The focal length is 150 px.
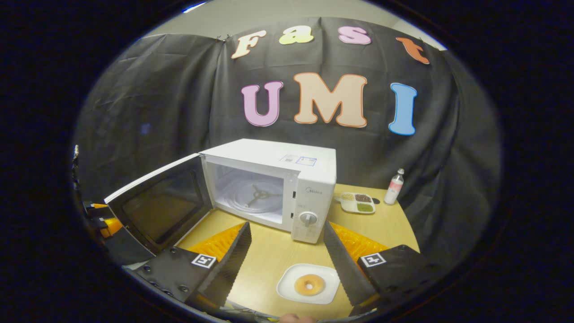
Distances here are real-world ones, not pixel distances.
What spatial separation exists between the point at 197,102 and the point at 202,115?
0.125 m

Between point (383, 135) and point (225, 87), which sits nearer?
point (383, 135)

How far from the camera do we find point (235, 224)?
0.422 metres

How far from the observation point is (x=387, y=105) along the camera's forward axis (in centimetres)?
51.0

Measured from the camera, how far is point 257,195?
1.708 feet

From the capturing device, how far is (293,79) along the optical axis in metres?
0.636

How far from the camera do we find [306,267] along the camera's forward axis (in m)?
0.272

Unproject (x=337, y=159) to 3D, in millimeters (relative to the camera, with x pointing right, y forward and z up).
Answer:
(254, 700, 29)

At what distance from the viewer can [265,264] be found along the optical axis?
0.281 meters

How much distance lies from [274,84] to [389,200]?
0.898m

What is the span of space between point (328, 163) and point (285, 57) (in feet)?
2.405

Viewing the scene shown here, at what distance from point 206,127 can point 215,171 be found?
61.2cm

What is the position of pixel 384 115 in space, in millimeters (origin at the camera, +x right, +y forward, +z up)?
(462, 535, 269)

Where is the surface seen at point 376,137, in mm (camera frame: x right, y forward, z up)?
(425, 590, 146)

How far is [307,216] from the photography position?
31.0 cm

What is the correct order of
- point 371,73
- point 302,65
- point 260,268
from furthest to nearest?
1. point 302,65
2. point 371,73
3. point 260,268

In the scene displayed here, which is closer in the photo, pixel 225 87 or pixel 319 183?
pixel 319 183

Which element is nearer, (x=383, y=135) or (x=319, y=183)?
(x=319, y=183)

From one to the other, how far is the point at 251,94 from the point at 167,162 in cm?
91.9

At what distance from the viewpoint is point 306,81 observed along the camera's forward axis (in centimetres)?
61.9

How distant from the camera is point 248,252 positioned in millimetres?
315

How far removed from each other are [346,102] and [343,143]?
0.758 ft

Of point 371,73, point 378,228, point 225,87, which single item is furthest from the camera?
point 225,87
